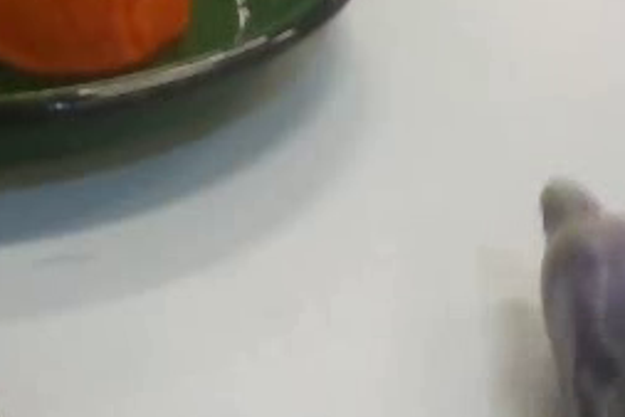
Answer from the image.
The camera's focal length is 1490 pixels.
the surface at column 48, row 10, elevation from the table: 2 centimeters
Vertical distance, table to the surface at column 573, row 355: 2 centimeters
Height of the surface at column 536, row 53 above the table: 0 centimeters
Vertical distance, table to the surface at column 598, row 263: 3 centimeters
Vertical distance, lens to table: 20 centimeters
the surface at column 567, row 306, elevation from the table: 2 centimeters
